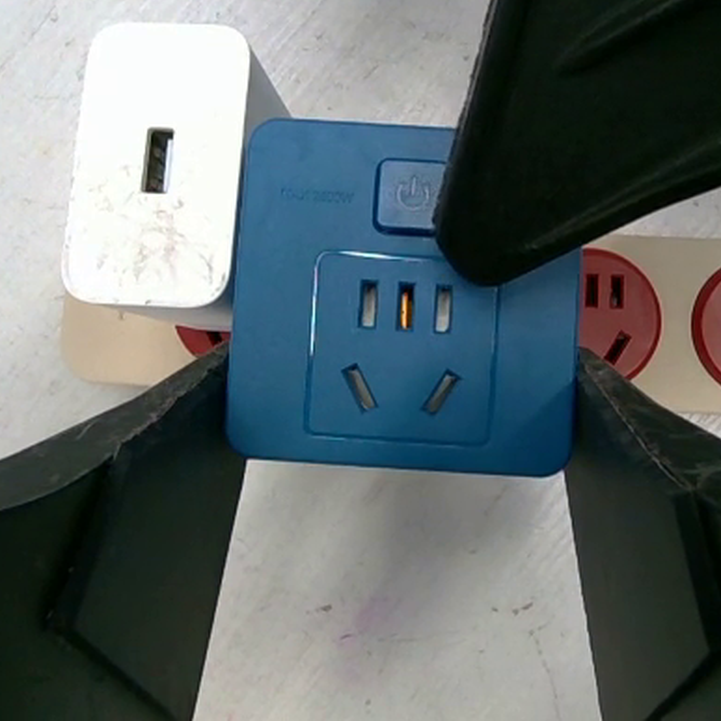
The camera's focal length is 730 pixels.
Is the claw left of the white charger? True or false?
false
To get to the white charger, must the blue cube adapter move right or left in the picture?
left
On the screen, to get to the white charger, which vertical direction does the blue cube adapter need to take?
up
